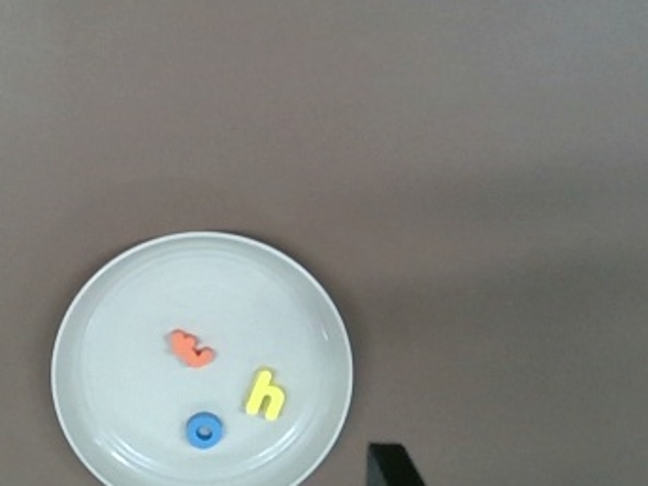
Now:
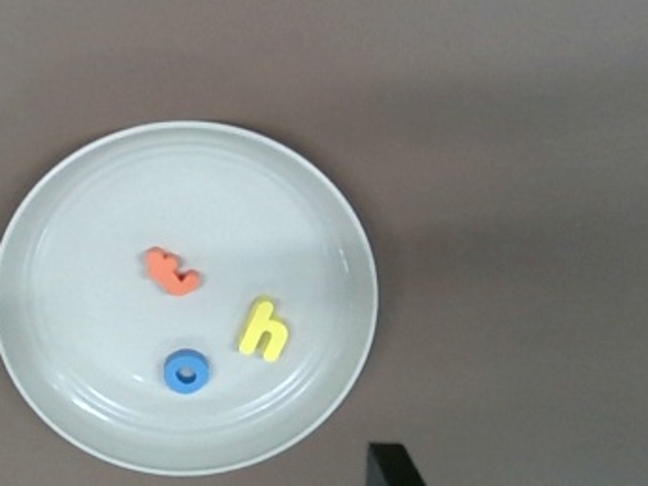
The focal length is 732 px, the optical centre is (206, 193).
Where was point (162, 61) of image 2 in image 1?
[181, 187]
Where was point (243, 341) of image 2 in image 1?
[249, 404]
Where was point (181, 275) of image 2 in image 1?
[198, 351]
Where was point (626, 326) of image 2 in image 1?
[558, 386]
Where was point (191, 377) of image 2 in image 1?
[208, 435]
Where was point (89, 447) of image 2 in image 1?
out of view
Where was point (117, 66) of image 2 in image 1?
[147, 192]
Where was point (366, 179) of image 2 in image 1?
[340, 273]
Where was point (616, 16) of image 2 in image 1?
[523, 144]
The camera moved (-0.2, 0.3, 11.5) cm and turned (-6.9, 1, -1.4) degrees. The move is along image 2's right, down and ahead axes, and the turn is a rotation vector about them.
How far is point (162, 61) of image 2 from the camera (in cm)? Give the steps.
Match in image 1: (181, 187)
Lens distortion: small
Without the rotation = (181, 187) rotated by (6.9, -1, 1.4) degrees = (169, 98)
Shift in y = 98 − 61 = 37 px
Pixels from centre = 98 − 193 = -95 px
Depth = (focal length × move down − pixels from centre × move ahead) / shift = (732 × 0.3 − (-95) × 11.5) / 37 = (219.6 − (-1092.5)) / 37 = 1312.1 / 37 = 35.5 cm
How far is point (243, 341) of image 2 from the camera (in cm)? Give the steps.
Match in image 1: (249, 404)
Lens distortion: small
Without the rotation = (249, 404) rotated by (6.9, -1, 1.4) degrees = (231, 312)
Shift in y = 312 − 341 = -29 px
Pixels from centre = 312 − 193 = 119 px
Depth = (focal length × move down − pixels from centre × move ahead) / shift = (732 × 0.3 − 119 × 11.5) / (-29) = (219.6 − 1368.5) / (-29) = -1148.9 / (-29) = 39.6 cm
